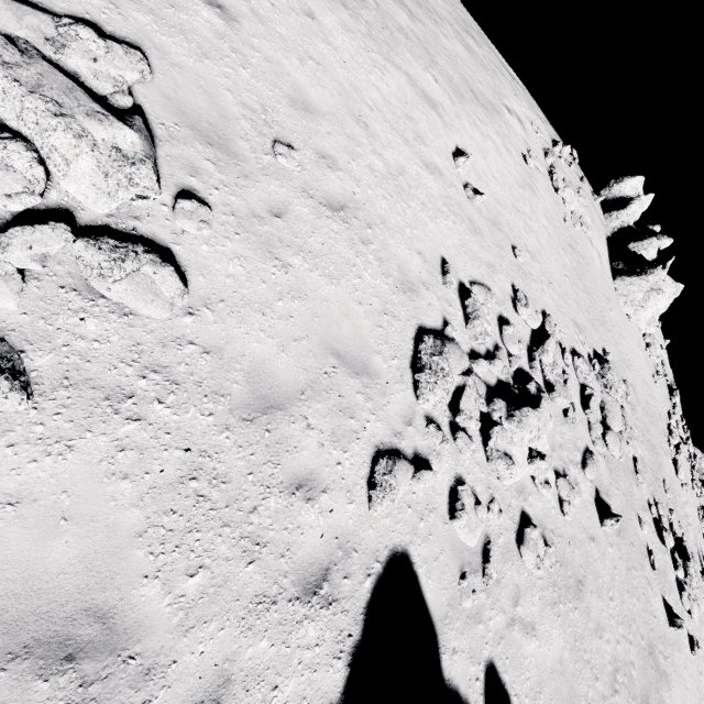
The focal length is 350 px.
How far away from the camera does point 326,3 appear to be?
8.93m

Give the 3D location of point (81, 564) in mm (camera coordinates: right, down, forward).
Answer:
(-2300, 1813, 2998)

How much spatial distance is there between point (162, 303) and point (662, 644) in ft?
56.6

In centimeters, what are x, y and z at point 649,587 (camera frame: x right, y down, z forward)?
(1000, 793, 1183)

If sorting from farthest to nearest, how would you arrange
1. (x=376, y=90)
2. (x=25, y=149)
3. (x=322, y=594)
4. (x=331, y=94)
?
(x=376, y=90) → (x=331, y=94) → (x=322, y=594) → (x=25, y=149)

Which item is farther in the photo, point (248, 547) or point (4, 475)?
point (248, 547)

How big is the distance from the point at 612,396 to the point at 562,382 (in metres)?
4.56

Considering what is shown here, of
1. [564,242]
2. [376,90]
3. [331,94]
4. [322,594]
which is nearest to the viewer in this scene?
[322,594]

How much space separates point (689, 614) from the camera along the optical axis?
14445mm

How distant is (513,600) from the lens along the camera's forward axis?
21.9 ft

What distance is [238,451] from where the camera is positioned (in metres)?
4.14

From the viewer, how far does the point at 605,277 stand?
19812mm

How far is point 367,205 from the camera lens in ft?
24.4

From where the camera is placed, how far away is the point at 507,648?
6188 mm

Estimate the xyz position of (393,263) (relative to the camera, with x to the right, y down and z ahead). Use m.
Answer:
(0.87, -1.86, 7.40)

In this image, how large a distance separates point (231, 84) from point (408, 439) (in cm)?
676

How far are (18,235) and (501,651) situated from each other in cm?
888

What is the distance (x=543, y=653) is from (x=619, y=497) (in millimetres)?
7639

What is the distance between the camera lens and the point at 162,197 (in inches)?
179

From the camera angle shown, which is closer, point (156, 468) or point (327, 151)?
point (156, 468)

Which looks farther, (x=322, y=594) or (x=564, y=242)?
(x=564, y=242)

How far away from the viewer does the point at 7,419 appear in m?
2.99

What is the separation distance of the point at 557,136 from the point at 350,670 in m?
28.2
